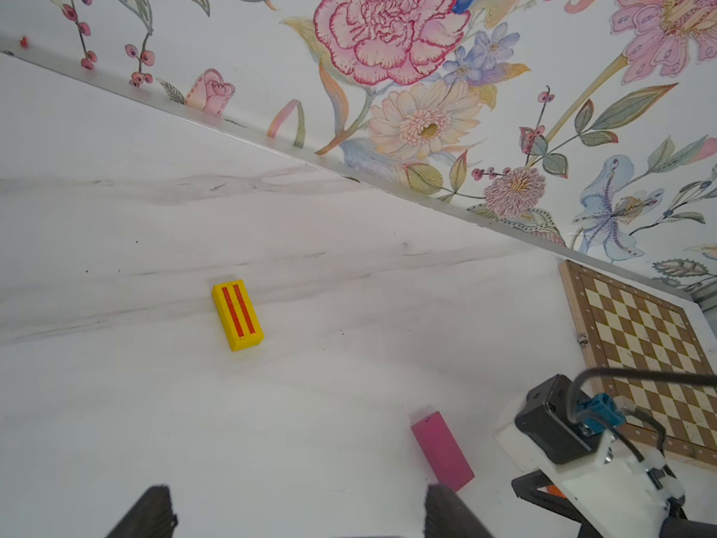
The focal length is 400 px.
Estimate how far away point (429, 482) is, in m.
0.357
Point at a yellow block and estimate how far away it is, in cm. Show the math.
Pixel: (231, 298)
Edge pixels: (226, 283), (249, 346)
Apparent span = sqrt((249 - 226)^2 + (346 - 283)^2) = 67 px
Physical span ≈ 5.9 cm
Distance = focal length * physical span / apparent span = 400 * 5.9 / 67 = 35.2 cm
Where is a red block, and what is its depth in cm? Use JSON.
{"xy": [433, 437], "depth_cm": 36.3}
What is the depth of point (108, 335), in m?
0.320
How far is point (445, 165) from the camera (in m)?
0.565
